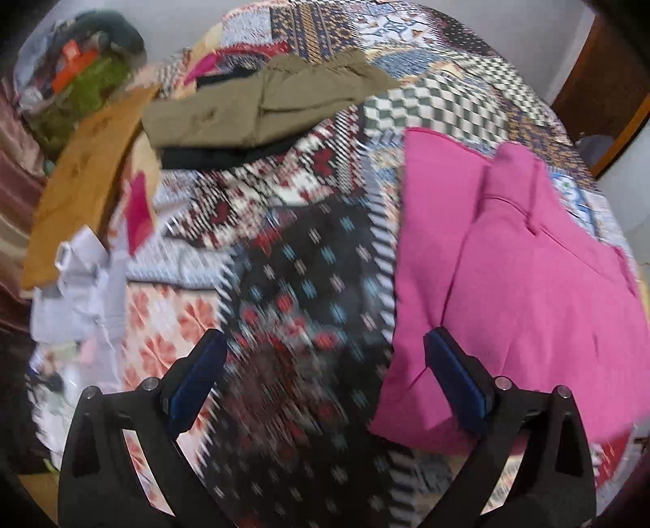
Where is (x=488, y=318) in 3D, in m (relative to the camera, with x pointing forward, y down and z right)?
(0.094, 0.026, 0.074)

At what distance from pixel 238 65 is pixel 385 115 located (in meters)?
0.33

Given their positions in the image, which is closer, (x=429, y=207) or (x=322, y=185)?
(x=429, y=207)

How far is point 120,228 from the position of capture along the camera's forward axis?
0.24 meters

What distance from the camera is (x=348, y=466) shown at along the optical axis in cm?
8.2

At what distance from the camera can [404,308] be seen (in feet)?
0.38

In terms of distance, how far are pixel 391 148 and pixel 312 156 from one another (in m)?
0.07

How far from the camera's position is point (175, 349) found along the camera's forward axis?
0.18 m

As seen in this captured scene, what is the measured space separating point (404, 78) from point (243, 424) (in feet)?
1.38

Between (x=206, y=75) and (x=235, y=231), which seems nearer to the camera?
(x=235, y=231)

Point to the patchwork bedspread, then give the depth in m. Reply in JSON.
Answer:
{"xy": [308, 284], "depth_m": 0.146}

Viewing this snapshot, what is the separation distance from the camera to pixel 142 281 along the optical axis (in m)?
0.20

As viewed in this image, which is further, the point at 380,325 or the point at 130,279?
the point at 130,279

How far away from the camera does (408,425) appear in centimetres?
8.4

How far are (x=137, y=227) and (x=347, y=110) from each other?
0.881ft

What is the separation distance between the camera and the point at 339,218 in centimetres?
16.0

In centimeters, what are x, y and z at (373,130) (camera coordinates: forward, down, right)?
(22.1, -13.0, 4.7)

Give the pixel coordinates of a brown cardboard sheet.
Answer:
(77, 182)

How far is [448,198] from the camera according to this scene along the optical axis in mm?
128
